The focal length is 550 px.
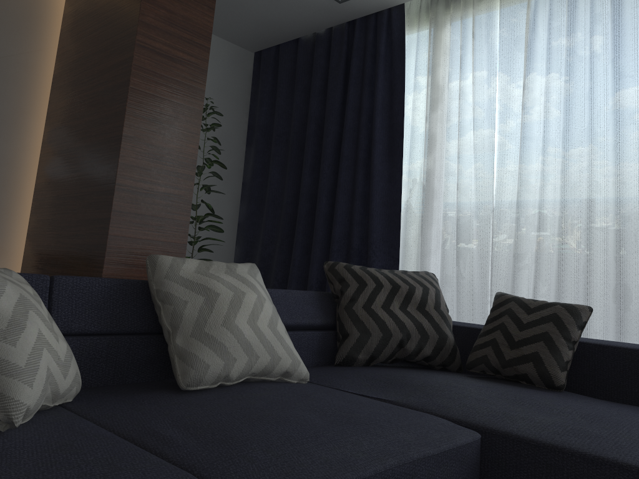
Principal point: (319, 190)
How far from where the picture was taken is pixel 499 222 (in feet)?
10.3

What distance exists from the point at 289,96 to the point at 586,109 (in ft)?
7.45

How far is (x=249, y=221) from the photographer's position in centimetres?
448

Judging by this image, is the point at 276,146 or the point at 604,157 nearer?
the point at 604,157

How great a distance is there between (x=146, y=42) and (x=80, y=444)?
2263 mm

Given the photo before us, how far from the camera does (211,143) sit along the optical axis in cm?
443

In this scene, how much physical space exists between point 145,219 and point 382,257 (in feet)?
4.99

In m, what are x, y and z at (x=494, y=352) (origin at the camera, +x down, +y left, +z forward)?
(0.64, -0.69, 2.17)

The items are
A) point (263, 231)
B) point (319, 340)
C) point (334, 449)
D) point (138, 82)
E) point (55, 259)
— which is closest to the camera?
point (334, 449)

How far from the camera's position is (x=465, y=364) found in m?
2.45

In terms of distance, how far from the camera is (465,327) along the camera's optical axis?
248cm

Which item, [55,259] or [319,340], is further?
[55,259]

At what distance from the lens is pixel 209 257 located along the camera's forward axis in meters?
4.37

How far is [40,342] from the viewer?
3.96 feet

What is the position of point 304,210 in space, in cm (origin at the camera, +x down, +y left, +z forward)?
(15, 11, 406)

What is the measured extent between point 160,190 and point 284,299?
104cm

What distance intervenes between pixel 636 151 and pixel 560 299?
83 cm

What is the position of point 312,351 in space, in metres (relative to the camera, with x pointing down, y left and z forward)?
(0.66, 0.03, 2.25)

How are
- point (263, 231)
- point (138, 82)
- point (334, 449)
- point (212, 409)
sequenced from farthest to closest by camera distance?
point (263, 231), point (138, 82), point (212, 409), point (334, 449)

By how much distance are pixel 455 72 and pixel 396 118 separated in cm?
48

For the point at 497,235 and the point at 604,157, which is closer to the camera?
the point at 604,157

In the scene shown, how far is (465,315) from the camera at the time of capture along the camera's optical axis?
125 inches

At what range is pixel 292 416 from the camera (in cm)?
135
